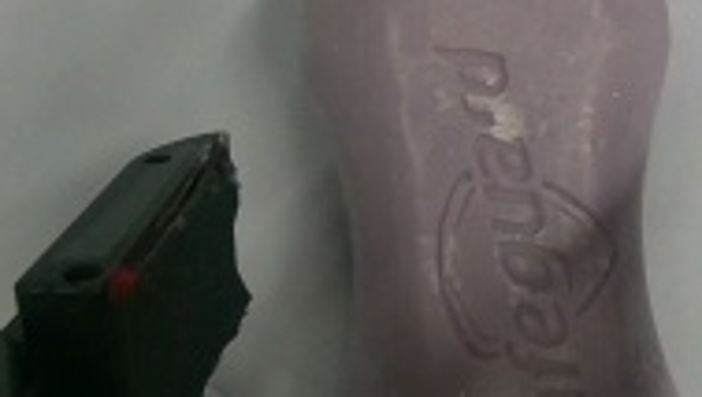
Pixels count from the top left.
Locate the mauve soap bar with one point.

(499, 72)

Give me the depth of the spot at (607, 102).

Roughly 0.099 meters from the viewpoint.

